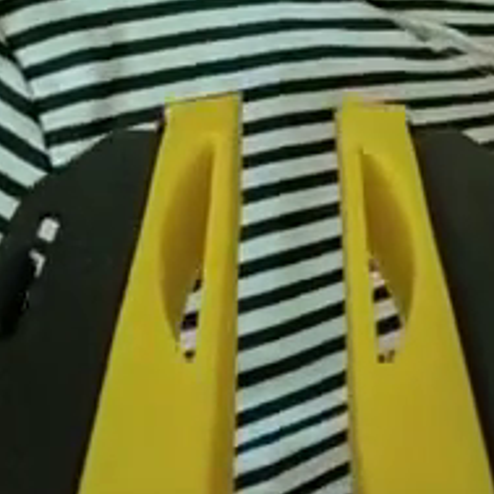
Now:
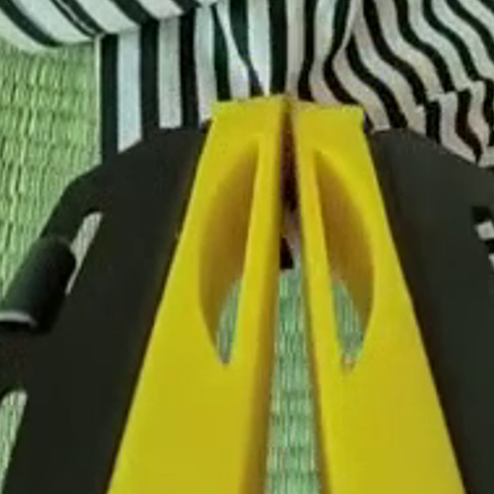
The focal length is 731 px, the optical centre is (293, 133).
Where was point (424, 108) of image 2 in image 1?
hidden
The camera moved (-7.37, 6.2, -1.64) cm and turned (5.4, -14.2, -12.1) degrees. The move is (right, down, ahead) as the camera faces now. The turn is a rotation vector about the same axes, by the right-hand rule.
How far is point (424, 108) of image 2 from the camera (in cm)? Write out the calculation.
Match in image 1: hidden, so can't triangulate
Estimated depth: about 22.2 cm
